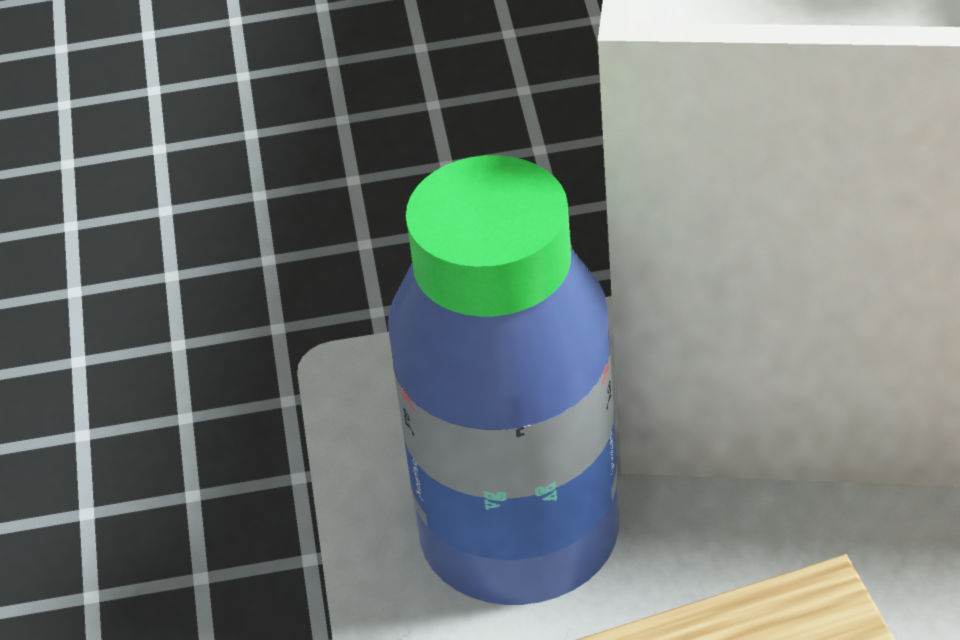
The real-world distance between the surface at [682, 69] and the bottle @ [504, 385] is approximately 2.7 inches.
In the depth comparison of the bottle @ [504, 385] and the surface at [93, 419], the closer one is the bottle @ [504, 385].
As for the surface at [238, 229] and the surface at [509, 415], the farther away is the surface at [238, 229].
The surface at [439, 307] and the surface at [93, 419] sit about 5.0 inches from each other.
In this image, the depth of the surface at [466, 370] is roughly 17.9 inches.
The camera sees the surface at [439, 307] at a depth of 17.8 inches.
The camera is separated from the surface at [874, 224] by 18.2 inches.
